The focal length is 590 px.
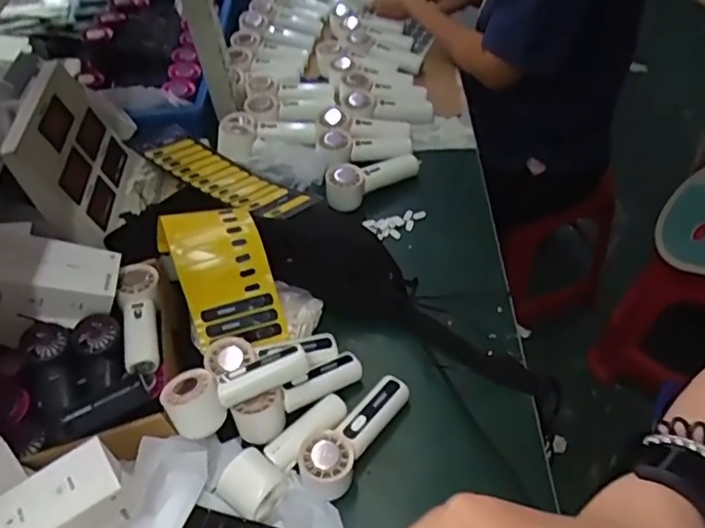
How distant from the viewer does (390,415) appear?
0.665m

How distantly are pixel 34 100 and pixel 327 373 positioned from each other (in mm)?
521

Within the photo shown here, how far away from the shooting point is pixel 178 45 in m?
1.121

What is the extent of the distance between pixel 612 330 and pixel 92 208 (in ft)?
3.506

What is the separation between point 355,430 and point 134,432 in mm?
239

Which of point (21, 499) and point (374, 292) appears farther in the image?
point (374, 292)

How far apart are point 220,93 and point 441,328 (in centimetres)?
55.5

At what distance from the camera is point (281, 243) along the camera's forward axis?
0.761m

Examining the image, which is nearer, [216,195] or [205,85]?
[216,195]

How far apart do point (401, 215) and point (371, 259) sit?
0.172m

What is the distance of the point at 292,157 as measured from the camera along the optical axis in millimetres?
903

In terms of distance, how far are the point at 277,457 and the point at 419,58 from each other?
30.62 inches

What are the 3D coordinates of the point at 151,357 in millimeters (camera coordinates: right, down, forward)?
(-230, 107, 679)

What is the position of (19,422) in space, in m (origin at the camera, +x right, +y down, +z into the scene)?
(-0.379, 0.181, 0.676)

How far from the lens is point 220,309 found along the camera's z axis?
2.403 feet

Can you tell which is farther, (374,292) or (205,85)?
(205,85)

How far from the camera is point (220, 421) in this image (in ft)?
2.079

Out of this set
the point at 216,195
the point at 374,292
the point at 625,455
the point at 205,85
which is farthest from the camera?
the point at 625,455

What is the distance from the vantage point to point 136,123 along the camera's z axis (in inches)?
38.92

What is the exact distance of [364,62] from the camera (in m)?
1.092

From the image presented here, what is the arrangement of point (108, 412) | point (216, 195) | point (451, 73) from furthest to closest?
point (451, 73), point (216, 195), point (108, 412)

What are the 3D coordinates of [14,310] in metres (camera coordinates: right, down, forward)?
(-0.391, 0.054, 0.685)

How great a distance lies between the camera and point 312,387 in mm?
690
